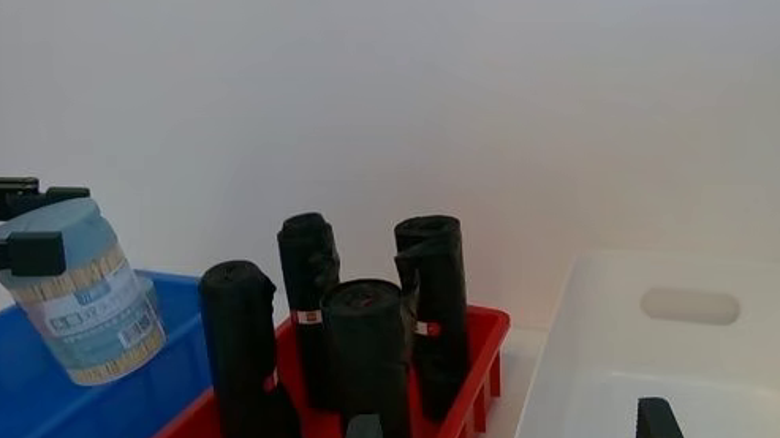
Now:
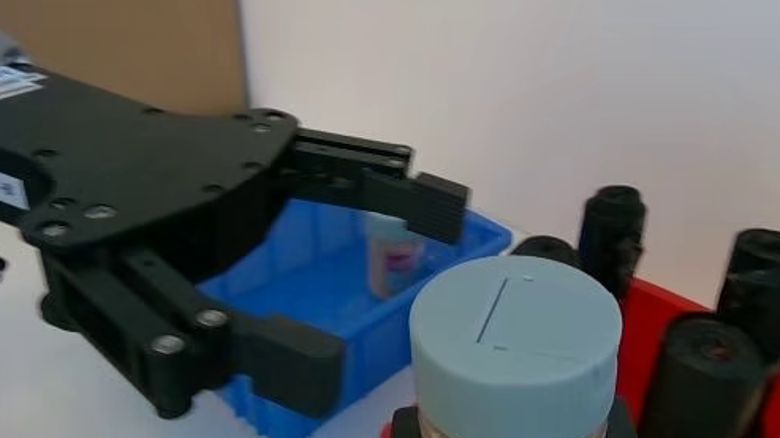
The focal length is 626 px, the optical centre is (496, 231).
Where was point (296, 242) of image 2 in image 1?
[23, 353]
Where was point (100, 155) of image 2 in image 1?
out of view
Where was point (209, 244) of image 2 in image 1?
out of view
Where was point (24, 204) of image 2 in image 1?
out of view
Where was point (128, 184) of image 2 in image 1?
out of view
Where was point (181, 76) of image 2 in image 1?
out of view
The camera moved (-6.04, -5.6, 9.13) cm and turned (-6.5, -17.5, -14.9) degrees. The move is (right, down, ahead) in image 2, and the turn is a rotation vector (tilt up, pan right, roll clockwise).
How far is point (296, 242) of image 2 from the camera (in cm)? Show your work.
In image 1: (23, 353)
Lens distortion: small
Corrected for the turn = (23, 353) rotated by (6.5, 17.5, 14.9) degrees = (270, 185)
Shift in y = 185 − 242 = -57 px
Pixels from centre = 185 − 231 = -46 px
Depth = (focal length × move down − pixels from centre × move ahead) / shift = (626 × (-5.6) − (-46) × 9.13) / (-57) = (-3505.6 − (-419.98)) / (-57) = -3085.62 / (-57) = 54.1 cm
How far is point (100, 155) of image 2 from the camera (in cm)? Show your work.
In image 1: out of view, so can't triangulate
Estimated depth ≈ 16.1 cm
